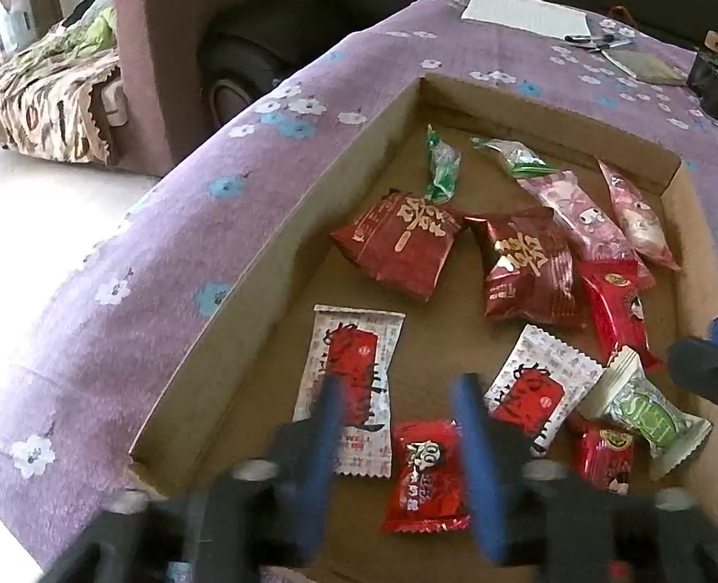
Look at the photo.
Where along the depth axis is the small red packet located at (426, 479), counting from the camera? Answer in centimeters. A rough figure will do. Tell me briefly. The range from the camera to the small red packet located at (426, 479) is 14cm.
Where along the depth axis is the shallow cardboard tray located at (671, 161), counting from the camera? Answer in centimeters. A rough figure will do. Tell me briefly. The range from the camera to the shallow cardboard tray located at (671, 161) is 24cm.
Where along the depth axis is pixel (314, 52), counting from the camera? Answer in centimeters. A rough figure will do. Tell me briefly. The range from the camera to pixel (314, 52) is 120cm.
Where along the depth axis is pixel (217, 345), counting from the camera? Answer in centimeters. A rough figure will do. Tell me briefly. The range from the camera to pixel (217, 345) is 16cm.
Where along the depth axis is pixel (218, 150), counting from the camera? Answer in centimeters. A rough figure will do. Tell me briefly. The range from the camera to pixel (218, 150) is 27cm.
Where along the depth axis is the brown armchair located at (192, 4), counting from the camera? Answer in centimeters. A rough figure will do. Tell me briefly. The range from the camera to the brown armchair located at (192, 4) is 103cm.
